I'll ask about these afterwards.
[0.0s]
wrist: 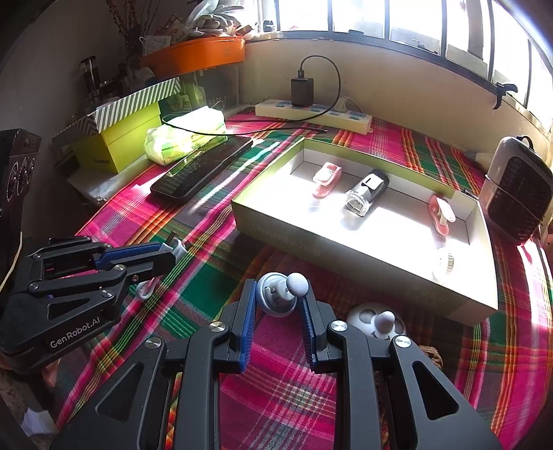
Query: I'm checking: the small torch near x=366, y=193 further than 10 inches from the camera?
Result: no
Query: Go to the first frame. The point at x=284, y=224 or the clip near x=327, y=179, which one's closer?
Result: the point at x=284, y=224
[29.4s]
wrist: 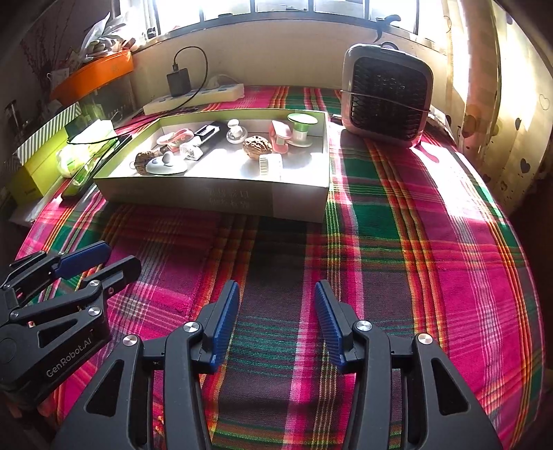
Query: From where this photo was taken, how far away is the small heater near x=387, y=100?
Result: 7.5 inches
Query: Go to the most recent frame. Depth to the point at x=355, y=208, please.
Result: 6.6 inches
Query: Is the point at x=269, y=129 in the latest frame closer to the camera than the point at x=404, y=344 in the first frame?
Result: no
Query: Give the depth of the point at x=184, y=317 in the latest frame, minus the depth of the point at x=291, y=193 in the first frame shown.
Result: -4.4 inches
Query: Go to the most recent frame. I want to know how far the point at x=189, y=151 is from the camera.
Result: 8.5 inches
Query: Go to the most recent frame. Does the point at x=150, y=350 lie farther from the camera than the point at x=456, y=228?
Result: no
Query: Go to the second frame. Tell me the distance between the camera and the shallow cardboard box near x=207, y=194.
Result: 6.1 inches
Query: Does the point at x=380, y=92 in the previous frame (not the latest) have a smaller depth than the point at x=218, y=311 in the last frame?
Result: no
